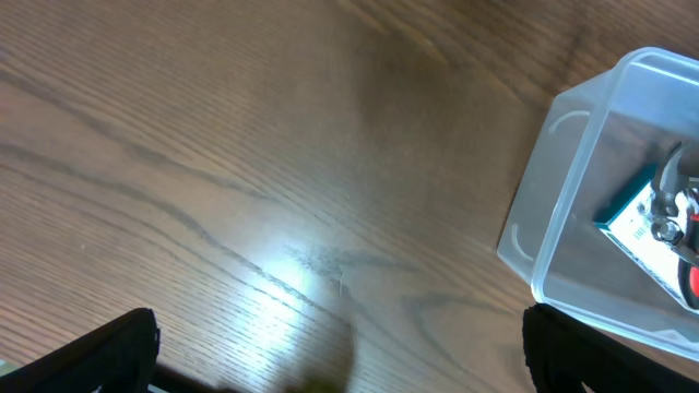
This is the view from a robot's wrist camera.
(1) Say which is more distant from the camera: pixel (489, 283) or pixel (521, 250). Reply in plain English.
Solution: Ranking pixel (489, 283) and pixel (521, 250) by depth, the farther comes out as pixel (489, 283).
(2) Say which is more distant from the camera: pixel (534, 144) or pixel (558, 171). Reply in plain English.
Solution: Ranking pixel (534, 144) and pixel (558, 171) by depth, the farther comes out as pixel (534, 144).
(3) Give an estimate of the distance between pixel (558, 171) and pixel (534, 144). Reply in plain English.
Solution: Going straight from pixel (558, 171) to pixel (534, 144) covers 3.0 in.
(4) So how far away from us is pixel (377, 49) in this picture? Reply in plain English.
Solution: Measured from the camera, pixel (377, 49) is 12.6 in away.
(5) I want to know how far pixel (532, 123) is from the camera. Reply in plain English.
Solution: Along the camera's viewing axis, pixel (532, 123) is 12.8 in out.
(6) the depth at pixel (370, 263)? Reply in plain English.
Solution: In camera coordinates, pixel (370, 263) has a depth of 13.3 in.
